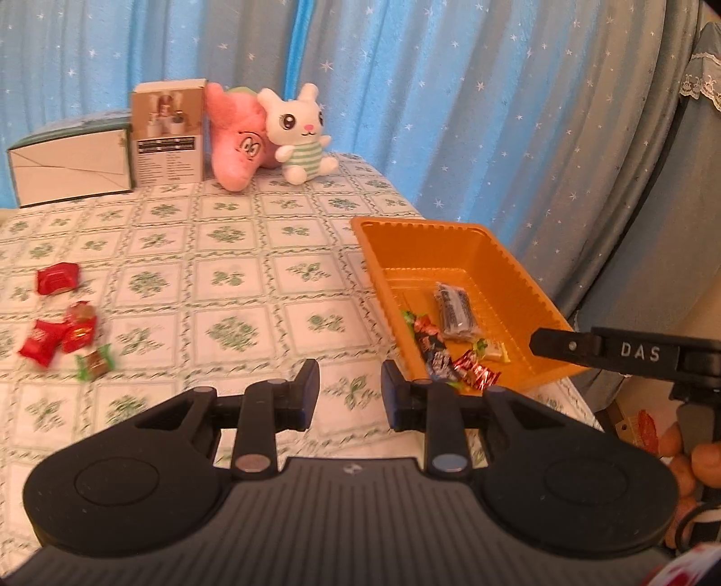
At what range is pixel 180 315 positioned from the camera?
33.0 cm

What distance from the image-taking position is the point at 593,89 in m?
0.731

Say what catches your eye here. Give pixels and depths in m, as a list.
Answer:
- dark cookie packet (455, 311): 0.381 m
- pink plush (237, 144): 0.547 m
- white plush bunny (300, 135): 0.558 m
- orange tray (451, 228): 0.462 m

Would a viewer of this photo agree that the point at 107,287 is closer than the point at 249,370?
No

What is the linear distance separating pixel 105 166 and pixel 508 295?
682mm

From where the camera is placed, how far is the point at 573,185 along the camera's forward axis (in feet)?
3.013

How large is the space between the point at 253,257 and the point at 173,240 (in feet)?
0.398

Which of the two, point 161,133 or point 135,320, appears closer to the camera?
point 135,320

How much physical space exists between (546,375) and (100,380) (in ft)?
1.389

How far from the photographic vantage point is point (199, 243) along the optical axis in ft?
1.388

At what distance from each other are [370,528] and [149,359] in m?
0.312

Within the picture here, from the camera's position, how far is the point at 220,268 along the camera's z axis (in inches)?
15.63

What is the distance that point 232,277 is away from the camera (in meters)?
0.391

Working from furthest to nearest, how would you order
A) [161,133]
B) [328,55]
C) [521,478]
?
[328,55]
[161,133]
[521,478]

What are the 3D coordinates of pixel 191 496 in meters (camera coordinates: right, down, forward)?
(-0.029, 0.038, 0.047)

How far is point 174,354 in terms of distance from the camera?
0.961ft

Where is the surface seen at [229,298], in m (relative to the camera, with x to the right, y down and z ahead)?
(-0.139, 0.015, 0.365)

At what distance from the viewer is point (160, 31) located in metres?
0.570
